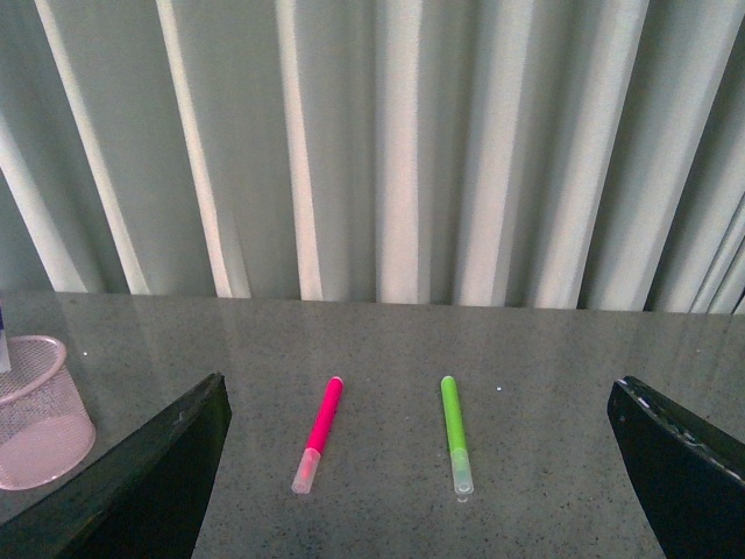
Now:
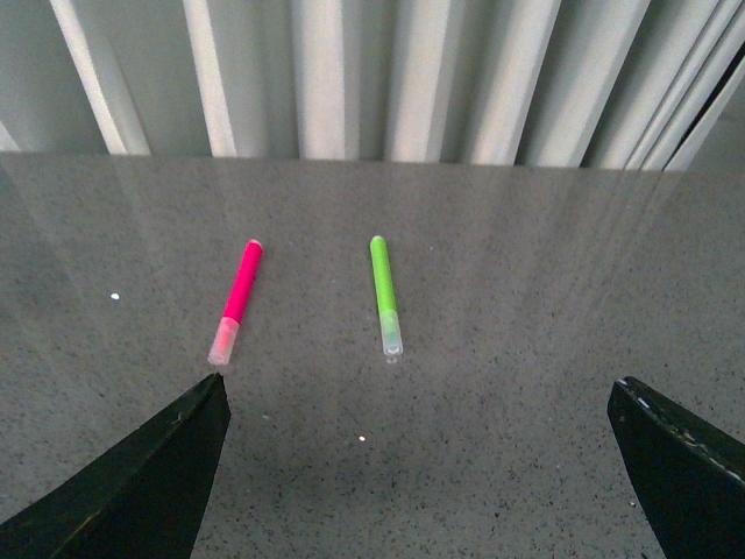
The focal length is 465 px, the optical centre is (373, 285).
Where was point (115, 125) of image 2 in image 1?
[226, 274]
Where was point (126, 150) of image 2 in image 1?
[231, 294]
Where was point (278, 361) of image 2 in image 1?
[355, 493]
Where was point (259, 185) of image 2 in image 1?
[340, 326]
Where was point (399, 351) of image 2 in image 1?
[470, 490]
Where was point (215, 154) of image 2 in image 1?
[304, 297]
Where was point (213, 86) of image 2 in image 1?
[308, 244]
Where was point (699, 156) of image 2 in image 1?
out of view
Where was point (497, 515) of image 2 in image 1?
out of view
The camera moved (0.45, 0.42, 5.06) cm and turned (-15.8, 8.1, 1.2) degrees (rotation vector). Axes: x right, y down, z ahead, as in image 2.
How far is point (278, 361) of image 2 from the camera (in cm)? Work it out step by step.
Same point in image 1: (355, 493)
Lens distortion: small
With the camera's turn undone = (355, 493) rotated by (15.8, -8.1, -1.2) degrees = (295, 355)
Parallax in x = 295 - 278 = 17 px
Pixels from centre = 295 - 373 = -78 px
Depth = (focal length * move right - pixels from centre * move ahead) / parallax = (465 * 0.45 - (-78) * 5.06) / 17 = (209.25 - (-394.68)) / 17 = 603.93 / 17 = 35.5 cm
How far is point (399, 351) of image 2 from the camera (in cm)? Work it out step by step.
Same point in image 1: (470, 490)
Lens distortion: small
With the camera's turn undone = (470, 490) rotated by (15.8, -8.1, -1.2) degrees = (400, 347)
Parallax in y = 347 - 351 = -4 px, too small to triangulate
Depth ~ 36.6 cm
